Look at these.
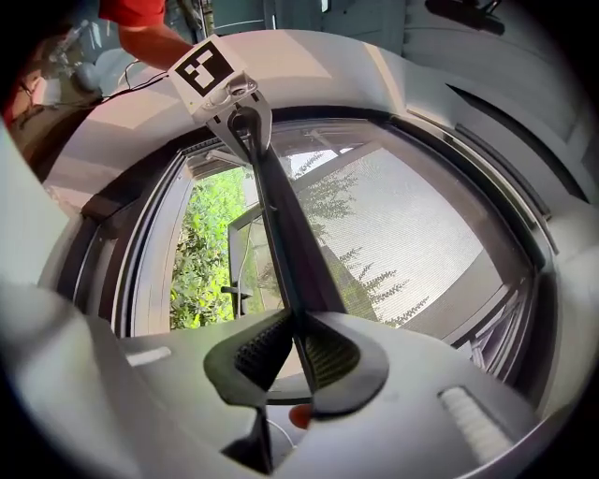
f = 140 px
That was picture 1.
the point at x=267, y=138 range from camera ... 20.6 centimetres
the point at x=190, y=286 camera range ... 39.6 centimetres
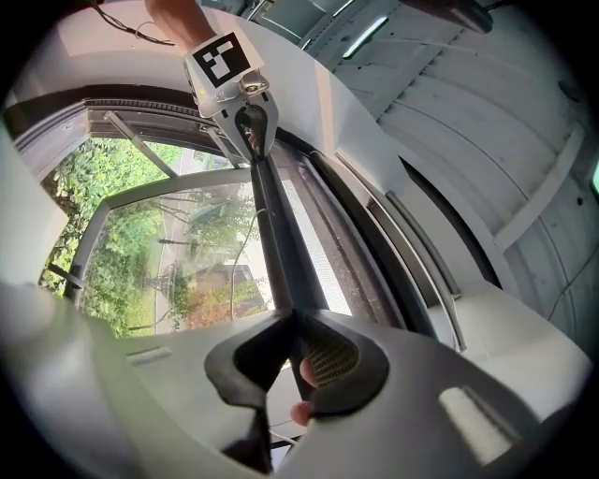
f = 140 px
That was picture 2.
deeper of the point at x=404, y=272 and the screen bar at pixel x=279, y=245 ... The point at x=404, y=272
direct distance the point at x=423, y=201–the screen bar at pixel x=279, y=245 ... 95.6 centimetres
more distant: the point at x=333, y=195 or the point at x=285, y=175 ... The point at x=285, y=175
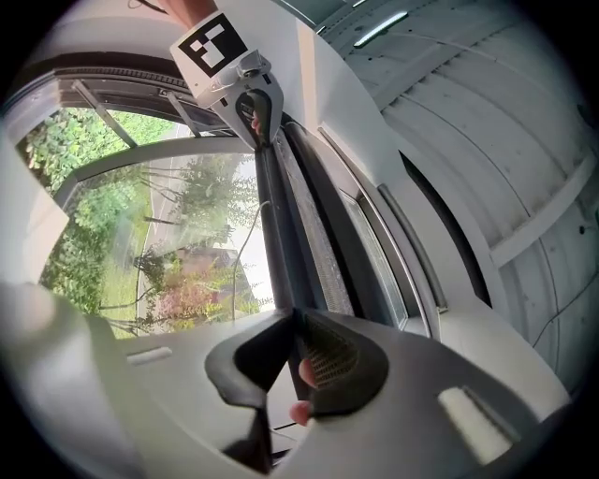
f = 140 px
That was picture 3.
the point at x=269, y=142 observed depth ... 19.7 centimetres
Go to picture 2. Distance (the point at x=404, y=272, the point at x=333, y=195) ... 24.9 centimetres
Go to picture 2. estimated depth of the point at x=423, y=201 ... 66.7 centimetres
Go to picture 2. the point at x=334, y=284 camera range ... 30.6 centimetres
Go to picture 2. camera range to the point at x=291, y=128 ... 38.6 centimetres
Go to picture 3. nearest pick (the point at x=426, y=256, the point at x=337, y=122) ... The point at x=337, y=122
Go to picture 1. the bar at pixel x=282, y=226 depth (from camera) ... 13.0 centimetres
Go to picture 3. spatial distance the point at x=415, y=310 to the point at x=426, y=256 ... 26.6 centimetres
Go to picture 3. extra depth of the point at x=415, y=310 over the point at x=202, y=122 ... 25.8 centimetres
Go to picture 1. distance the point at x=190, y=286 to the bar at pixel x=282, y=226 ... 47.0 centimetres
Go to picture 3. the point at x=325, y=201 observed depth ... 21.1 centimetres
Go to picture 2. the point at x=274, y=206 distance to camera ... 14.7 centimetres
